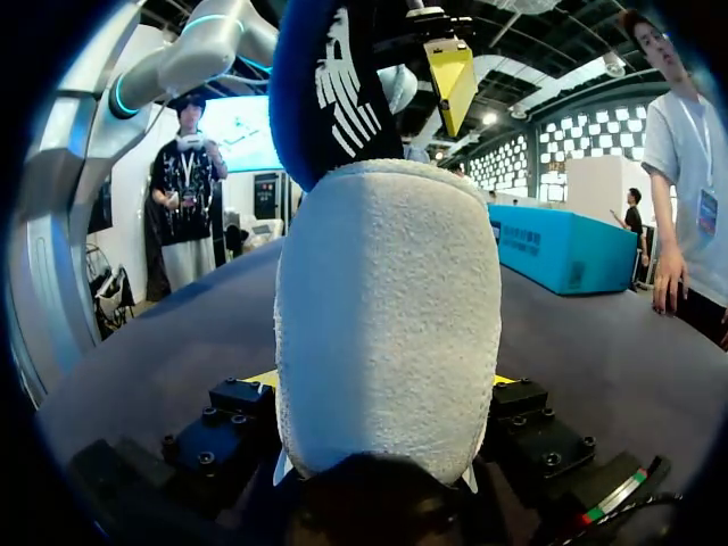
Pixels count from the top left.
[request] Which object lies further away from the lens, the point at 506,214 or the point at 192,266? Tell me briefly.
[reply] The point at 192,266 is the farther one.
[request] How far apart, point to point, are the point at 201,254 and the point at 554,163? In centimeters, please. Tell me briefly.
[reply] That's roughly 690.3 cm.
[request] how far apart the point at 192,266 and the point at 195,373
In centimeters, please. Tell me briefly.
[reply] Roughly 126.2 cm.
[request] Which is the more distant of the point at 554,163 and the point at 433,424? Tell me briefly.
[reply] The point at 554,163 is deeper.
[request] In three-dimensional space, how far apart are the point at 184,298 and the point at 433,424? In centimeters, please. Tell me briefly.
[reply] 37.3 cm or so.
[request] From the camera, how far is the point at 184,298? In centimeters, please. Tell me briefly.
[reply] About 26.7 cm from the camera.
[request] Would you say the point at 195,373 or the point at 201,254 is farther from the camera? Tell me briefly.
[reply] The point at 201,254, I'd say.
